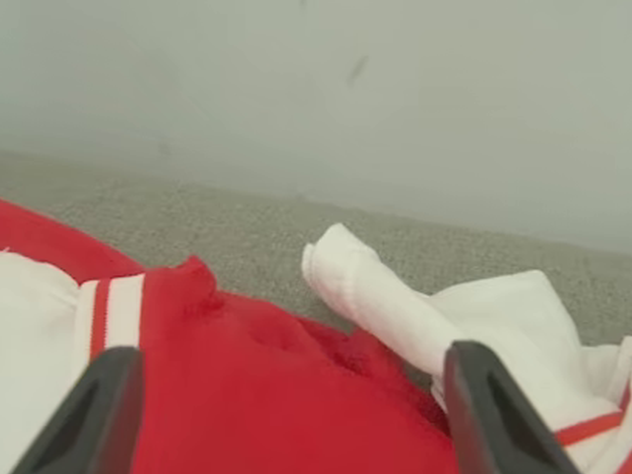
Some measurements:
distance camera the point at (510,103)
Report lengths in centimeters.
40.7 cm
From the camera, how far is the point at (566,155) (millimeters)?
414 mm
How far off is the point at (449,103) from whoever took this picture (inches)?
16.3 in
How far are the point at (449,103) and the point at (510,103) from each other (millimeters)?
31 mm
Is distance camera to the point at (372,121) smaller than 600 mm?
yes
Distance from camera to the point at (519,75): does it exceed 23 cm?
yes
